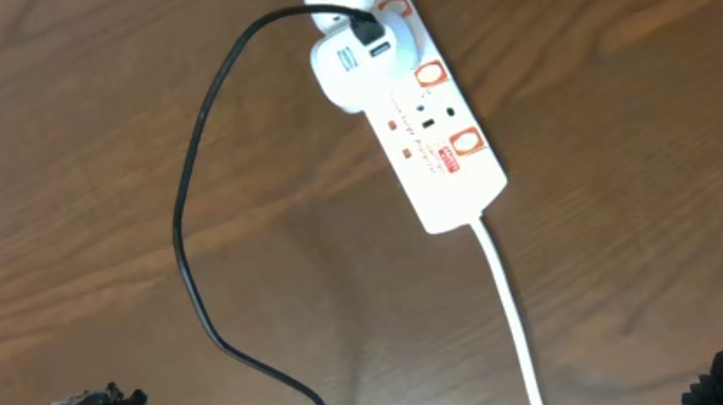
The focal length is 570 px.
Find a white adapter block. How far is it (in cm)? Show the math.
Location: (414, 109)
Opposite edges: (364, 113), (447, 69)
Apparent span = sqrt((447 - 364)**2 + (113 - 69)**2) = 94 px
Actual span ~ 6.5 cm
Distance = focal length * actual span / apparent span = 570 * 6.5 / 94 = 39.4 cm
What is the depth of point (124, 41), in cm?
45.6
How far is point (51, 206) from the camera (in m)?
0.46
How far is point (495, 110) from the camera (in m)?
0.41
